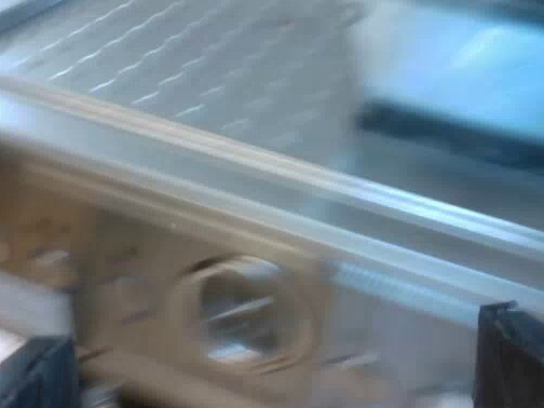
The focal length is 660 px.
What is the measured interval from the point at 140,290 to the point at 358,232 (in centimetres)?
7.9

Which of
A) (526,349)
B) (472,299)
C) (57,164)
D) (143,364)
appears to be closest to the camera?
(526,349)

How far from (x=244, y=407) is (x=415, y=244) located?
0.092m

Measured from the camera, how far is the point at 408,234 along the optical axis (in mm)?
191

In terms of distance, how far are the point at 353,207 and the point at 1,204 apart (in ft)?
0.384

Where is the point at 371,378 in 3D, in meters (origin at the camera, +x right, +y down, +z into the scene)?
(0.031, 0.054, 0.205)

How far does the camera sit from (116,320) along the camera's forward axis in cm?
23.3

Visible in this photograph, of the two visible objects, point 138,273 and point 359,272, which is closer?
point 359,272

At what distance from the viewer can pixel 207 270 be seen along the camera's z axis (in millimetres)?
207

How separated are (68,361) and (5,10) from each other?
0.230 meters

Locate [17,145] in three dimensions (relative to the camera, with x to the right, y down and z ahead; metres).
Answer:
(-0.080, -0.018, 0.209)

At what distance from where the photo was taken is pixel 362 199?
19.7 centimetres

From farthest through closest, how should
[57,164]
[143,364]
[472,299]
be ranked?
[143,364], [57,164], [472,299]

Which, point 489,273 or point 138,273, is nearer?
point 489,273

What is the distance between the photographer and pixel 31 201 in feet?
0.706

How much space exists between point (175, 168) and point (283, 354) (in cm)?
6.9

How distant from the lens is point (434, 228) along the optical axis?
19.2 cm

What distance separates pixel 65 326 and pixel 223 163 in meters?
0.093

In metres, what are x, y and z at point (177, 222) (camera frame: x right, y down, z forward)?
(-0.029, 0.006, 0.201)

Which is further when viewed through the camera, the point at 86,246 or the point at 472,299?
the point at 86,246

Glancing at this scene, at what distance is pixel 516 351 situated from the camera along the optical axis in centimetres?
9.5

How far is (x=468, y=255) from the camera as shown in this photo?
0.185m

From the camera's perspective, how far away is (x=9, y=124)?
0.214 metres
